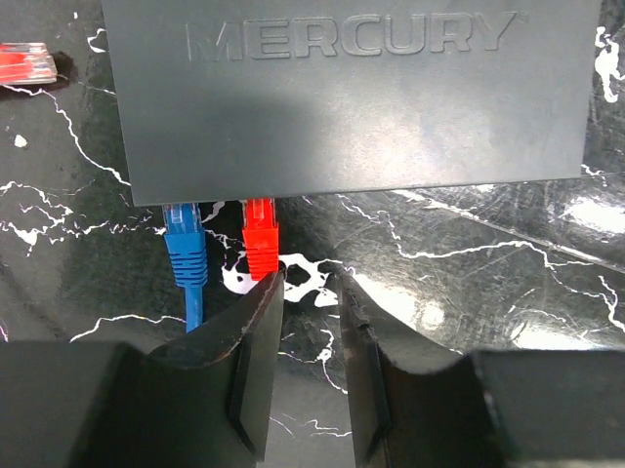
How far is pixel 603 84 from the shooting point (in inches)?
6.10

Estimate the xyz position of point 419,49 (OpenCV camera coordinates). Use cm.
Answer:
(3.4, -6.1, 12.3)

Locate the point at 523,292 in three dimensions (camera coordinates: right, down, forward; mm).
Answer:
(97, 26, 174)

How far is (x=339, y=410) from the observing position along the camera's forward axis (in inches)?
7.10

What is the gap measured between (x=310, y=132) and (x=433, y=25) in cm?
5.2

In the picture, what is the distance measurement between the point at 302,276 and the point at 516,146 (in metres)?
0.095

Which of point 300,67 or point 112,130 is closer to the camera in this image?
point 300,67

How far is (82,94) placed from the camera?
5.55 inches

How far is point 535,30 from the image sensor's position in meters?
0.124

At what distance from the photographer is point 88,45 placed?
13.7cm

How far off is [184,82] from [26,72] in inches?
2.45

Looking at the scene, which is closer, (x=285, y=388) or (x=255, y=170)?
(x=255, y=170)

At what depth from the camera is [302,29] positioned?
11.8 centimetres

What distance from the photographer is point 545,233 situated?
0.552ft

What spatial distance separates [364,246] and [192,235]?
0.070 metres

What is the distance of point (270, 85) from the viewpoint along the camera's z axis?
121mm

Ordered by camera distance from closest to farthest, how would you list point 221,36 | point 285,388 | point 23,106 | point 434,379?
point 434,379
point 221,36
point 23,106
point 285,388

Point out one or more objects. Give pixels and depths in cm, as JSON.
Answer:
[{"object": "red plug", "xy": [259, 239], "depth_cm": 14.8}, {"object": "switch", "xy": [352, 97], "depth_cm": 12.4}, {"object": "blue plug", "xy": [184, 244], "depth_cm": 14.5}]
